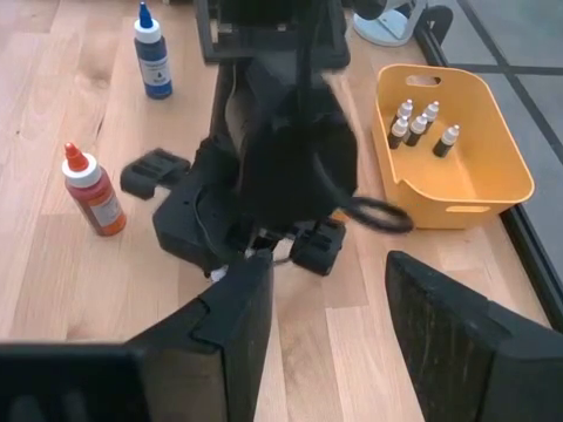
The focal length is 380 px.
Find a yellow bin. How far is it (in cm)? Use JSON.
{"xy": [456, 189], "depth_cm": 47.8}
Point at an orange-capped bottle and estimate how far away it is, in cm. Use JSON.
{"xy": [87, 179], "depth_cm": 31.5}
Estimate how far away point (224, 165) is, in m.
0.26
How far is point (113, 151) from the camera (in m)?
0.44
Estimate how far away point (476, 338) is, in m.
0.06
